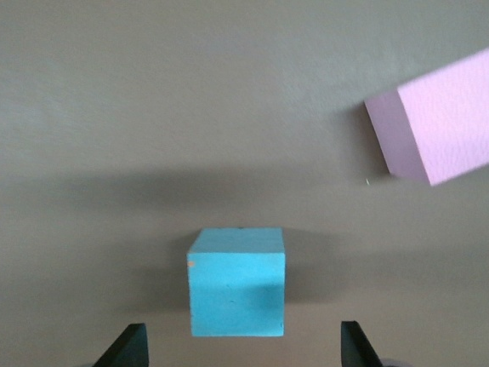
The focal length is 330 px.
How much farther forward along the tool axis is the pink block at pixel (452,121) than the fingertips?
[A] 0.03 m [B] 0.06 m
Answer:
A
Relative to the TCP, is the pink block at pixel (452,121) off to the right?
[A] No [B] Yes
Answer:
B
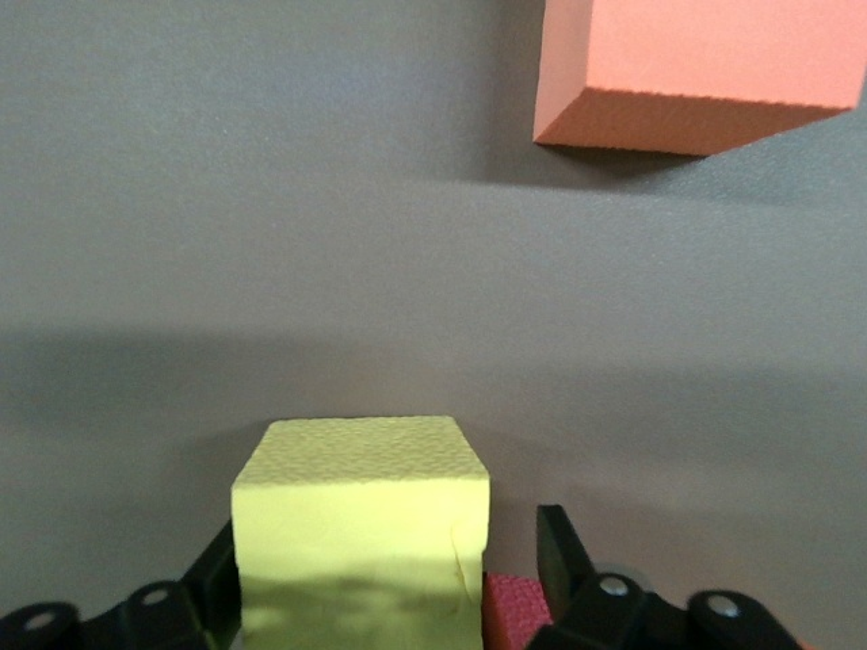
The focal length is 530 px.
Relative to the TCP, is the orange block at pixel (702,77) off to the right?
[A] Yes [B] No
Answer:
A
